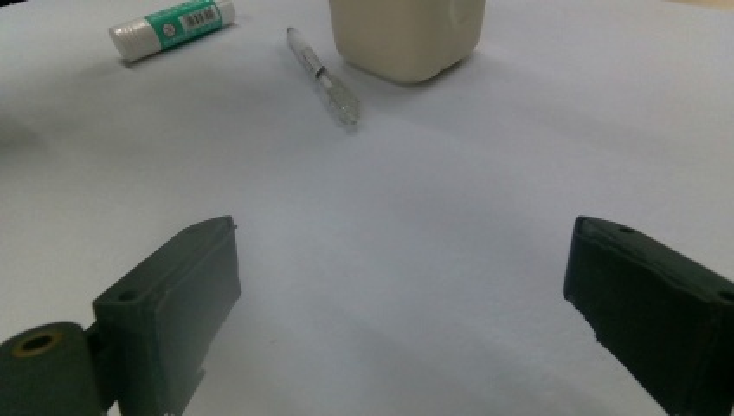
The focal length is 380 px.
Q: depth of the spot at x=412, y=297
A) 9.7 cm
B) 29.5 cm
C) 14.1 cm
D) 20.4 cm
A: C
Q: What is the depth value of the spot at x=321, y=172?
A) 27.9 cm
B) 19.1 cm
A: B
Q: is the spot at x=547, y=305 closer than 20 cm to the camera
A) No
B) Yes
A: B
Q: Compute the norm of the vector from the spot at x=459, y=259 to the spot at x=37, y=245.
A) 9.4 cm
B) 18.8 cm
C) 13.3 cm
A: B
Q: How far is the spot at x=547, y=305 located from the spot at x=689, y=123?
A) 14.7 cm
B) 3.3 cm
C) 7.0 cm
A: A
Q: Straight-line distance, the spot at x=321, y=172 to the spot at x=412, y=297?
A) 8.3 cm
B) 17.3 cm
C) 36.4 cm
D) 76.4 cm
A: A
